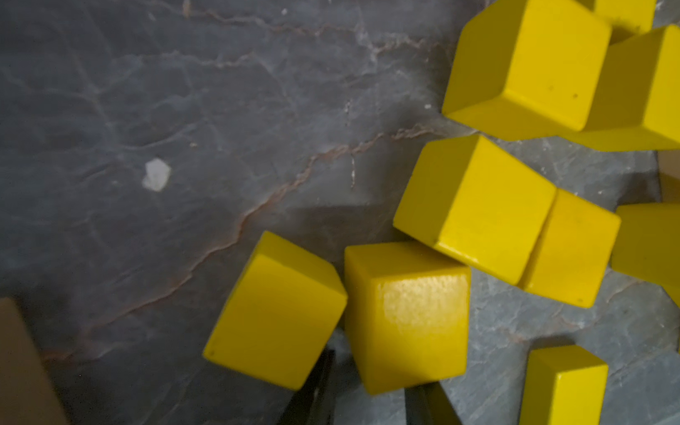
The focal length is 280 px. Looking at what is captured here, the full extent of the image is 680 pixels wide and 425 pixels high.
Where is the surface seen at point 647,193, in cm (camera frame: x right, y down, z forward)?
(14.9, -0.8, 12.0)

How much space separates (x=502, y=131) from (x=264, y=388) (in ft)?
0.372

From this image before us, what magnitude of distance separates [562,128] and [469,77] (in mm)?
30

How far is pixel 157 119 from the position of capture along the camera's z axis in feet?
0.258

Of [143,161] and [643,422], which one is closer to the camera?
[143,161]

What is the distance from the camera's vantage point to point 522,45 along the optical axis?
67 mm

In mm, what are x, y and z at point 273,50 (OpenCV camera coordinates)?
(-19, -43, 82)

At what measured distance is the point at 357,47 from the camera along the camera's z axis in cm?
8.6

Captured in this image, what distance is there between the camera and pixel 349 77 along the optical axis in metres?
0.086

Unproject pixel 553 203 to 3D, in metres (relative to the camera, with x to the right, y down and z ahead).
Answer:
(0.062, -0.002, 0.074)

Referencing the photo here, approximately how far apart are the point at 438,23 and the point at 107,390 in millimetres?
144

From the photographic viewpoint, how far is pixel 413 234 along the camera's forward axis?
79 mm

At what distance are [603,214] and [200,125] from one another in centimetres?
12.1

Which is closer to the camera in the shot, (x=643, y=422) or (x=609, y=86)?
(x=609, y=86)

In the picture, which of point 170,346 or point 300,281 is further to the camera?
point 170,346

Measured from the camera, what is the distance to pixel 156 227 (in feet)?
0.269

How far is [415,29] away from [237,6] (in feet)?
0.176

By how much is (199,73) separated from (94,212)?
4.4 cm

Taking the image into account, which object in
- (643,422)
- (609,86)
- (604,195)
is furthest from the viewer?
(643,422)

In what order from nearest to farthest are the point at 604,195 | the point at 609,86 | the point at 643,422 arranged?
the point at 609,86 < the point at 604,195 < the point at 643,422

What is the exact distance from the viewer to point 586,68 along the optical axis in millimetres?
70

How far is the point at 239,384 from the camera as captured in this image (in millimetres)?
93

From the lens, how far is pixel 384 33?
87 mm
